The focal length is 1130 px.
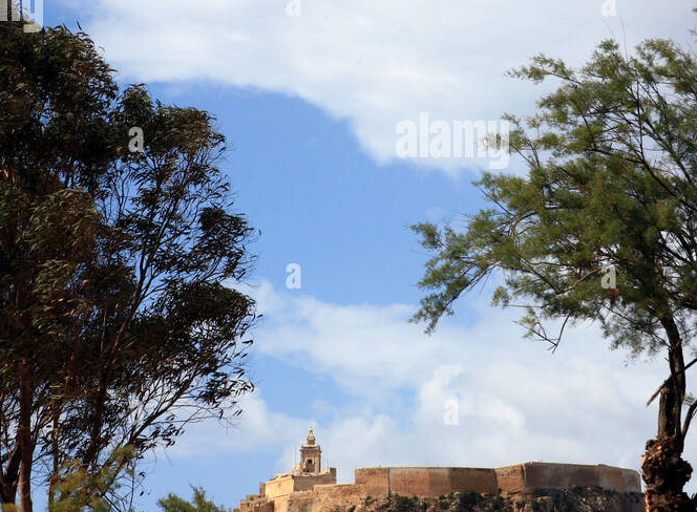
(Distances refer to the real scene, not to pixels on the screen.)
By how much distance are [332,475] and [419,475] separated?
4854 millimetres

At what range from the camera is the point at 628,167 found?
18957 mm

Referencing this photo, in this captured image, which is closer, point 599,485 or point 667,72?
point 667,72

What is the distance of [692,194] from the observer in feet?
60.7

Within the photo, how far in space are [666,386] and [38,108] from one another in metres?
11.5

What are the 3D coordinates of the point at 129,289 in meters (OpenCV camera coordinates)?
(-3.81, 0.56, 20.22)

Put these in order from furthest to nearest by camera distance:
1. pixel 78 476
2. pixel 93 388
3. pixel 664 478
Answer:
pixel 93 388 > pixel 664 478 > pixel 78 476

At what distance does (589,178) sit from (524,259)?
1772 millimetres

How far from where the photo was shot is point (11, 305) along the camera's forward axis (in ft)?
60.5

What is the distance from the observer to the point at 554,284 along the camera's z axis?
1865 cm

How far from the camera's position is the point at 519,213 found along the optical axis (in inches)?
756

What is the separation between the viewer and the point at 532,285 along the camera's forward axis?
18.8 m

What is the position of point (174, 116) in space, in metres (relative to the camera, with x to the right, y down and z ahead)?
(-3.17, -2.56, 20.91)

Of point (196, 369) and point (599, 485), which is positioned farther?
point (599, 485)

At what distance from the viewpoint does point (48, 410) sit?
64.3 ft

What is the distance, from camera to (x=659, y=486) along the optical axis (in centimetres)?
1703

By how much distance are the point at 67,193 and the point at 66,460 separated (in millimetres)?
4990

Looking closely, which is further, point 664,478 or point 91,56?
point 91,56

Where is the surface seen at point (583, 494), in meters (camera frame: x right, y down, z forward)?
(9.02, 9.17, 43.18)

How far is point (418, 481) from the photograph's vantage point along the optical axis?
4247 cm

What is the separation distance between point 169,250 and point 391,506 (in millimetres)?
23165

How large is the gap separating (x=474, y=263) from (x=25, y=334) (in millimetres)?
7429

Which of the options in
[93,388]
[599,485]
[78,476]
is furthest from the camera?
[599,485]
